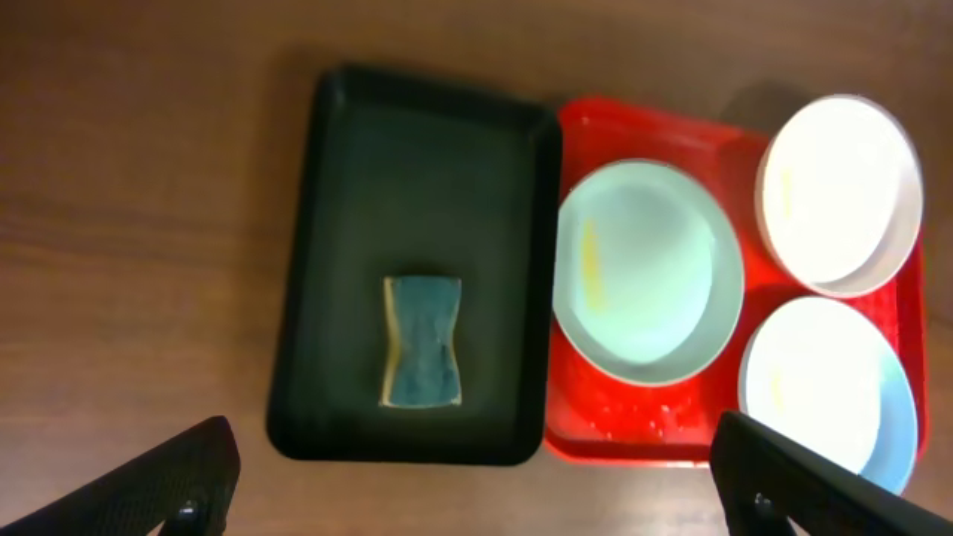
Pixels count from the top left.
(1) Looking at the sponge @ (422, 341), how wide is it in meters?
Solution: Around 0.046 m across.
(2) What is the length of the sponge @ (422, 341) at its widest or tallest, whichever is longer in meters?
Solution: 0.091 m or so.
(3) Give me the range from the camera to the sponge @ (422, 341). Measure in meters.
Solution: About 0.338 m.
